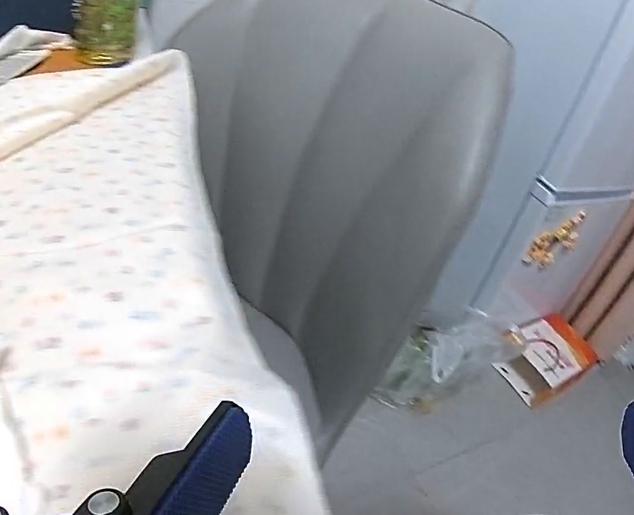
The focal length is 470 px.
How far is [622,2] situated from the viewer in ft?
2.14

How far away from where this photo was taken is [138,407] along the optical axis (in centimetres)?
20.8

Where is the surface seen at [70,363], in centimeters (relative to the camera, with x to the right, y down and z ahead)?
(-13.3, 5.2, 22.0)

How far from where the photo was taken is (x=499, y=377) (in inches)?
48.43

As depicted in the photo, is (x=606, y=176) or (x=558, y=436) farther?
(x=558, y=436)

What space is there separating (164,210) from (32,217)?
0.10 meters

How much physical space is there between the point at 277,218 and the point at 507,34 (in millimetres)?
705

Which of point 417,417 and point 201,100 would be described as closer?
point 201,100

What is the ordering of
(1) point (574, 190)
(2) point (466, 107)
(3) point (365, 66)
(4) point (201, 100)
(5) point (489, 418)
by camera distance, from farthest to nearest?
1. (5) point (489, 418)
2. (1) point (574, 190)
3. (4) point (201, 100)
4. (3) point (365, 66)
5. (2) point (466, 107)

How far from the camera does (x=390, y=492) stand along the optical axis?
92.7 cm

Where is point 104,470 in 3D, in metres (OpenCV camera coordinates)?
(-0.099, 0.089, 0.179)

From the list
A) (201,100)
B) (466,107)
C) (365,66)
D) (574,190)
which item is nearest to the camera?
(466,107)

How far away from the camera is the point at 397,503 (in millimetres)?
911

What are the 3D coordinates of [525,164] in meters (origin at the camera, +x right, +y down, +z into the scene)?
(0.443, -0.207, 0.939)

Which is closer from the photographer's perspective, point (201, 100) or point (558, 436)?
point (201, 100)

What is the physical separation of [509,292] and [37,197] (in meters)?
1.04

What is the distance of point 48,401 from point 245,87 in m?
0.49

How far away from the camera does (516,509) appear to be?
913mm

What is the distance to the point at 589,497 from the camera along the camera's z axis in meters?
0.94

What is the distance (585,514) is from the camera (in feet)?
2.95

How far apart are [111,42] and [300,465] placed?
547 mm

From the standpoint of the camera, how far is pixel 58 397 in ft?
0.67

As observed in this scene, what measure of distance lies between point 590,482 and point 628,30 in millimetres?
1095
